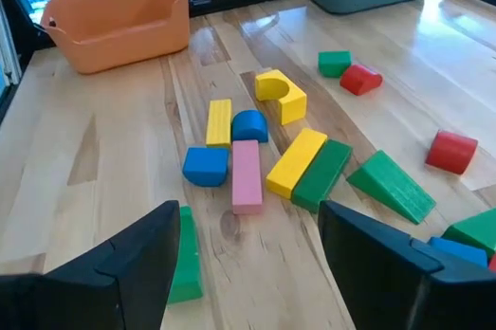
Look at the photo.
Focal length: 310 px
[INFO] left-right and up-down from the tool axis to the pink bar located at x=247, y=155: Right by 0.4 inches and down by 1.6 inches.
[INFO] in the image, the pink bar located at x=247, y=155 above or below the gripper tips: Above.
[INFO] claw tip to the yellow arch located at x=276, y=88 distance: 10.4 inches.
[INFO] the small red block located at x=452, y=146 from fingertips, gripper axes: Right by 7.2 inches, down by 1.0 inches and forward by 6.0 inches.
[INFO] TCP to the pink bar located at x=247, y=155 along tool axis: 6.8 inches.
